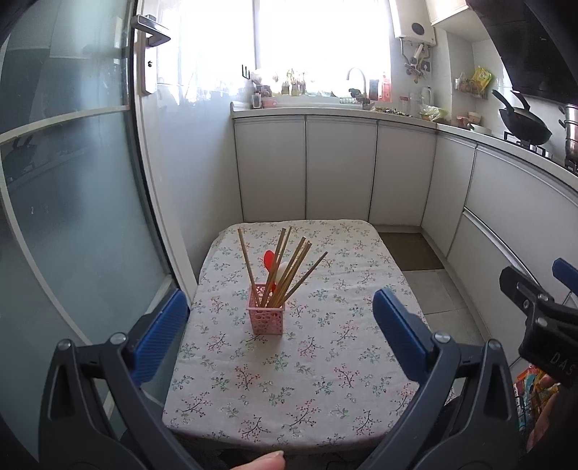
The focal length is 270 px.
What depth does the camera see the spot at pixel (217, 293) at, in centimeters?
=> 54.8 centimeters
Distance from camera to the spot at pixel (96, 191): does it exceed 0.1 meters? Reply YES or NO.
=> YES
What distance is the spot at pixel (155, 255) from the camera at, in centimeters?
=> 40.0 centimeters
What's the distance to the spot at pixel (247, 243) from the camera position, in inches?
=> 29.9 inches
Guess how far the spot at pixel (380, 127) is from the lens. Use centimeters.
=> 100.8 centimeters
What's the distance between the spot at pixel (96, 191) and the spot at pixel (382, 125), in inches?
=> 47.9 inches
